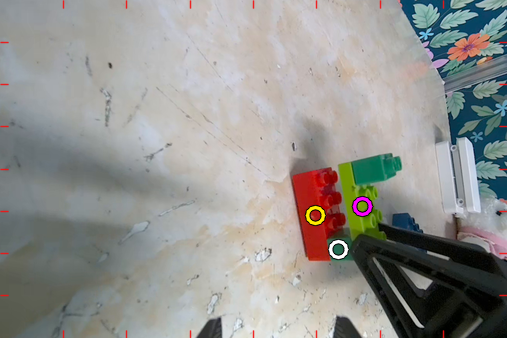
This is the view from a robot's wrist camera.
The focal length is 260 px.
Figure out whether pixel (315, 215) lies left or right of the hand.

Right.

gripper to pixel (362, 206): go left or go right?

Right.

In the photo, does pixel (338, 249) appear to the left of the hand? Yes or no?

No.

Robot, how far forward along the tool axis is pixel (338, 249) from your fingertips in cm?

8.5 cm.

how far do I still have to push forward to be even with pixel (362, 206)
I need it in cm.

8.6 cm.

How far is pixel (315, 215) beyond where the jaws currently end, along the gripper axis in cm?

10.3 cm.

